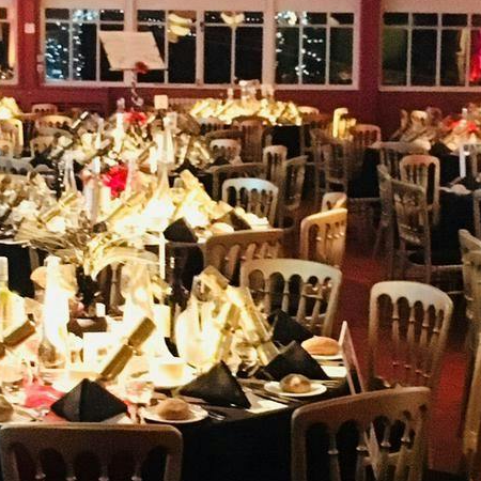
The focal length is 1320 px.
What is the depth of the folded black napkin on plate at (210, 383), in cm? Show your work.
Opposite edges: (178, 392), (244, 392)
True size ≈ 18.3 cm
Size in pixels = 244 − 178 = 66 px
Depth = focal length × true size ÷ size in pixels = 1320 × 18.3 ÷ 66 = 366.0 cm
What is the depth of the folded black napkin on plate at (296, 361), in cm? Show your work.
Opposite edges: (261, 372), (323, 371)
True size ≈ 18.6 cm
Size in pixels = √((323 − 261)² + (372 − 371)²) = 62 px
Depth = focal length × true size ÷ size in pixels = 1320 × 18.6 ÷ 62 = 396.0 cm
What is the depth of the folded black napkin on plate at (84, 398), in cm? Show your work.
Opposite edges: (51, 406), (127, 406)
True size ≈ 20.1 cm
Size in pixels = 127 − 51 = 76 px
Depth = focal length × true size ÷ size in pixels = 1320 × 20.1 ÷ 76 = 349.1 cm
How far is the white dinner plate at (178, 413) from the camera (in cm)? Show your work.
Opposite edges: (143, 409), (206, 417)
True size ≈ 17.1 cm
Size in pixels = √((206 − 143)² + (417 − 409)²) = 64 px
Depth = focal length × true size ÷ size in pixels = 1320 × 17.1 ÷ 64 = 352.7 cm
